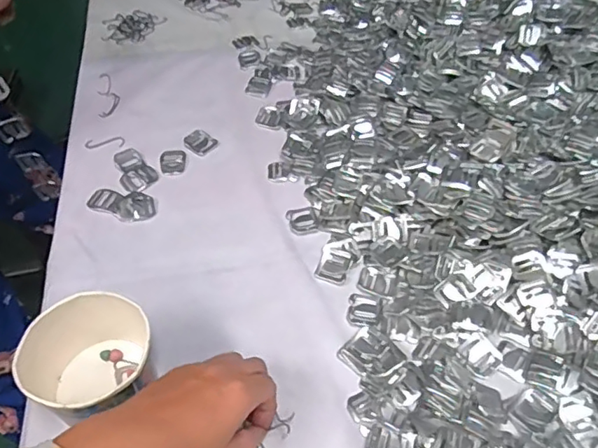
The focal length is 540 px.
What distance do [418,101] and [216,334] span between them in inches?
14.72

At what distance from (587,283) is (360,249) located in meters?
0.203

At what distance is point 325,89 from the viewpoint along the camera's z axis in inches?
26.71

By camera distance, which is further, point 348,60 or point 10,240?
point 10,240

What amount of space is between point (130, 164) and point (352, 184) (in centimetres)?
25.0

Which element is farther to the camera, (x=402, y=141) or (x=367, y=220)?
(x=402, y=141)

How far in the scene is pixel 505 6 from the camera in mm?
720

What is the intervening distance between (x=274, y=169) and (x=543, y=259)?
294mm

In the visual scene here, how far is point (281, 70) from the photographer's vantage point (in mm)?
730

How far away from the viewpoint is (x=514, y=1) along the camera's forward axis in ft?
2.361

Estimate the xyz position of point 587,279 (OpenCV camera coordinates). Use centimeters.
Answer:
(25.5, 4.9, 47.6)

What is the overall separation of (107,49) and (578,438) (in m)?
0.724

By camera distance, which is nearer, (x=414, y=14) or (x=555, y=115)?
(x=555, y=115)

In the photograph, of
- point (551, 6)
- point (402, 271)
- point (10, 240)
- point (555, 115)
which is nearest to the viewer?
point (402, 271)

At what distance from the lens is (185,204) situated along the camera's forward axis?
582mm

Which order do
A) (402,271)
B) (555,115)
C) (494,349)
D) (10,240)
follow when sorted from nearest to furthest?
(494,349) → (402,271) → (555,115) → (10,240)

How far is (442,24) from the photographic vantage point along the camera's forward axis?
727 mm

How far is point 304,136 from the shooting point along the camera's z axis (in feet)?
2.102

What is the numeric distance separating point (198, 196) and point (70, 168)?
6.01 inches

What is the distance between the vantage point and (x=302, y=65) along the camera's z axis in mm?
736

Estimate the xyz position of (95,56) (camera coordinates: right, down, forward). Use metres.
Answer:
(-0.282, -0.232, 0.747)

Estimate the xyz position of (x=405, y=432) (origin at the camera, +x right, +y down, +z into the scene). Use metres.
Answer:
(0.083, 0.163, 0.420)

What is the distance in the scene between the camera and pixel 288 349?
47.2cm
